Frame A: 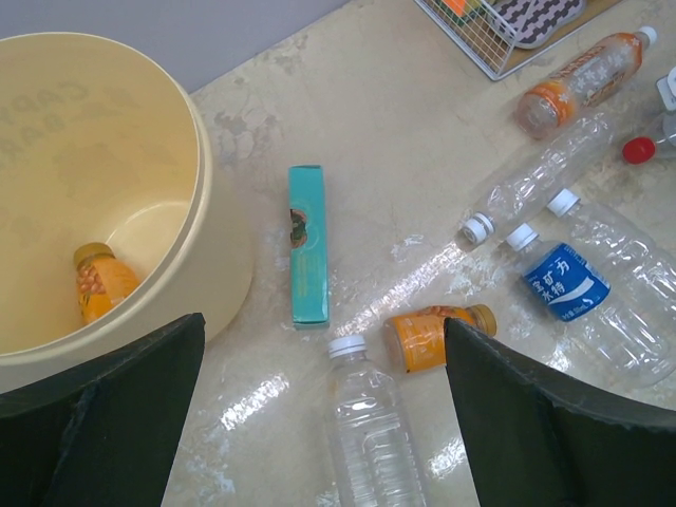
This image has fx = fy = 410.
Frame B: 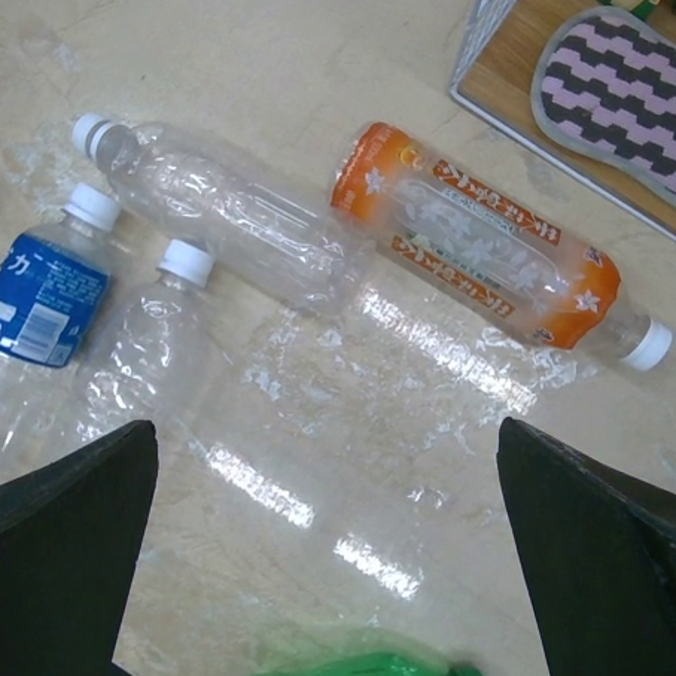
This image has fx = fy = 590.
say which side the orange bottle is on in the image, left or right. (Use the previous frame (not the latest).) left
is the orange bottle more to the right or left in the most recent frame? right
